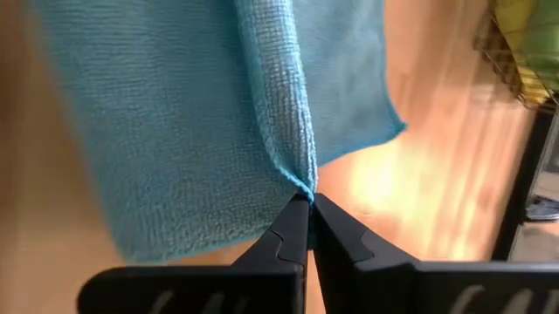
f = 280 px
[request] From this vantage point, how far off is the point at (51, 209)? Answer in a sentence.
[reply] The point at (51, 209) lies at roughly 11.1 cm from the camera.
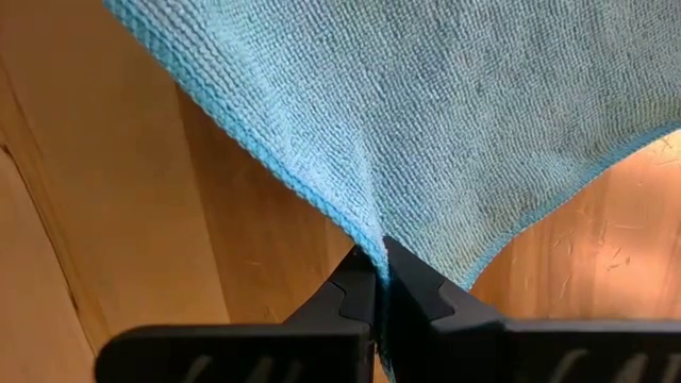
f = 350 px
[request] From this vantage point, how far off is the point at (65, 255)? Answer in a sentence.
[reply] The point at (65, 255) lies at roughly 12.0 cm from the camera.
